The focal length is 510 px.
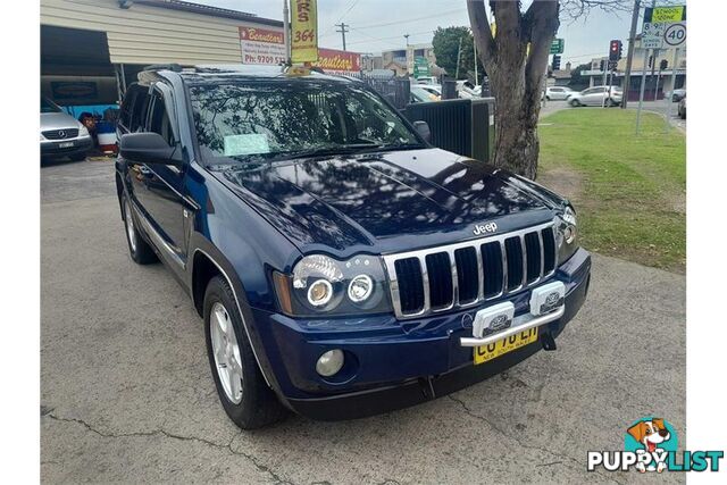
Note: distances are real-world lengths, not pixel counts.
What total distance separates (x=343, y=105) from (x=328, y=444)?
2424 millimetres

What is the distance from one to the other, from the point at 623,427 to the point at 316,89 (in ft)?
9.75

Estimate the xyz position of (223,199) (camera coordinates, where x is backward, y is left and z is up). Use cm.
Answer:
(-263, 73, 22)

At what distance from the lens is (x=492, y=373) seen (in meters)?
2.48

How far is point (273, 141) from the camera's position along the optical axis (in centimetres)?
331

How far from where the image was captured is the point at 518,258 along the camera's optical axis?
2537 mm

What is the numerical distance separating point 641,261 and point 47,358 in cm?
525

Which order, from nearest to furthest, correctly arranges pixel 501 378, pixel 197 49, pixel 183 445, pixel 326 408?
pixel 326 408 < pixel 183 445 < pixel 501 378 < pixel 197 49

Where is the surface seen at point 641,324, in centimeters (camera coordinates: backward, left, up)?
(-380, -208, -61)

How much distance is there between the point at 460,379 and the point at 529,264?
2.35ft

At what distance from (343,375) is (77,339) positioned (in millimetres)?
2694

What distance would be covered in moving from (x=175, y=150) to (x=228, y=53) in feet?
48.0

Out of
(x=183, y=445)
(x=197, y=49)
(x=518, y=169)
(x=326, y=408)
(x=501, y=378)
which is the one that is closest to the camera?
(x=326, y=408)

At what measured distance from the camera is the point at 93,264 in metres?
5.61

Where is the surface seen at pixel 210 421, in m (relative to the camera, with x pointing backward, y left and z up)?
(-2.79, 0.84, -0.99)

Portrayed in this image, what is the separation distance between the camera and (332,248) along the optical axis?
2.17 meters

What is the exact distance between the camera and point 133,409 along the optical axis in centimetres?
294

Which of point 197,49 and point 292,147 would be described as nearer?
point 292,147

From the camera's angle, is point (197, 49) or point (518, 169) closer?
point (518, 169)

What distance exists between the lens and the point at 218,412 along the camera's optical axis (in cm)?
287

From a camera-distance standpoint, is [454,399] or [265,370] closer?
[265,370]

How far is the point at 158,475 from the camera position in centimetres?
243

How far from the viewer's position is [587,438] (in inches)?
103
